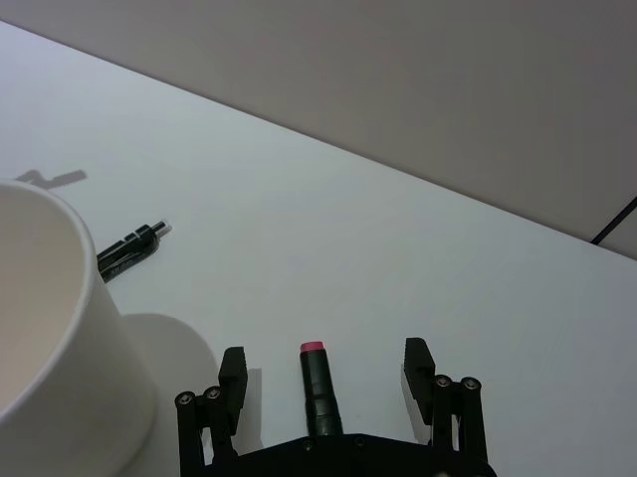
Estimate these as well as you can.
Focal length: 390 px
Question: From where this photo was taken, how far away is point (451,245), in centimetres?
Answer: Approximately 26.3 centimetres.

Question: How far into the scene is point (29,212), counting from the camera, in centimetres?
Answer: Approximately 13.2 centimetres.

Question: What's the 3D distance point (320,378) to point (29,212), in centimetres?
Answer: Approximately 14.0 centimetres.

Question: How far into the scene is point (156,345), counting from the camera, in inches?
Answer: Approximately 8.6 inches.

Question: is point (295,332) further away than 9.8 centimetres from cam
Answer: Yes.

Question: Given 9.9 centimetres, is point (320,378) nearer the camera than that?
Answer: No.

